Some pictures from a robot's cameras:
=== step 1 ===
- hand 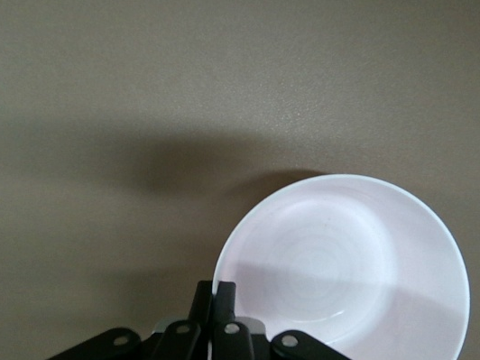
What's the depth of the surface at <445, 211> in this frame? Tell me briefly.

Approximately 19.1 centimeters.

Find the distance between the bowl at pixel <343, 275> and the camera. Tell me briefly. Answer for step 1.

About 18.6 centimeters.

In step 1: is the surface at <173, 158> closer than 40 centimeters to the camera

Yes

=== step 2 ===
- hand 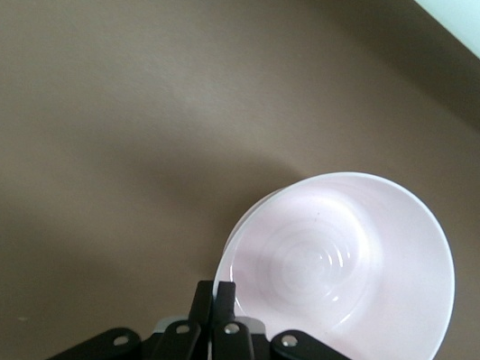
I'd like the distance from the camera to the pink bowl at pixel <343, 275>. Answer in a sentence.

It's 21.0 centimeters away.

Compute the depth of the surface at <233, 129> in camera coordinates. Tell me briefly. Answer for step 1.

Depth: 17.9 centimeters.

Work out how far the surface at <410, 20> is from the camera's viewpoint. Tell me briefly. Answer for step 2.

Around 30.3 centimeters.

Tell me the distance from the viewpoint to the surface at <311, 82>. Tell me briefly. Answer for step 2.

About 30.4 centimeters.

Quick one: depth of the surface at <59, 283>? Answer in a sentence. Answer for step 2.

I'd say 31.3 centimeters.

